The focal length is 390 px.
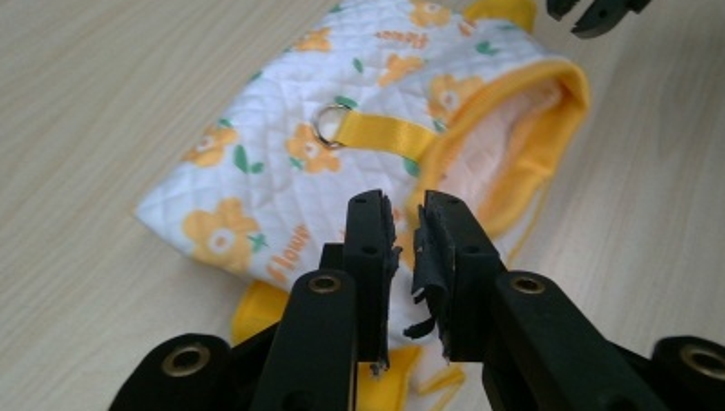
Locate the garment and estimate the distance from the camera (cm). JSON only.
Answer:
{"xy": [285, 158], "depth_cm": 18.4}

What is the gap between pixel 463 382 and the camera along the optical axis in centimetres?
17.0

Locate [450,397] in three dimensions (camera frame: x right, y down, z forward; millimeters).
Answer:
(38, 82, 168)

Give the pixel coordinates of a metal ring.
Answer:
(330, 125)

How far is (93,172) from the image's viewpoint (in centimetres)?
21.0

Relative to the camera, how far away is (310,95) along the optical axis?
7.81 inches

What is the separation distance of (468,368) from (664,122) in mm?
205

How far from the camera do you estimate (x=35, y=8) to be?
10.49 inches

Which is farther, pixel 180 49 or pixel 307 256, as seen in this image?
pixel 180 49

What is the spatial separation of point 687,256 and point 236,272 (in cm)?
22.7

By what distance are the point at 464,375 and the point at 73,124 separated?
0.812 feet

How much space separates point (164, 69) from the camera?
24.6 centimetres

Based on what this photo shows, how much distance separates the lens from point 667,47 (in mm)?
278

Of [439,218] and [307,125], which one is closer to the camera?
[439,218]

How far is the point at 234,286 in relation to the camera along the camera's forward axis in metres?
0.186

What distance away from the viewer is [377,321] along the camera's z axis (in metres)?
0.078

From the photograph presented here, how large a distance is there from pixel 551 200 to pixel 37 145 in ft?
0.932

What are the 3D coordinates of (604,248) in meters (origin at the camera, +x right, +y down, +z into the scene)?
(0.127, 0.023, 0.202)

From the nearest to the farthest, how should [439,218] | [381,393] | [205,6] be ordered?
1. [439,218]
2. [381,393]
3. [205,6]
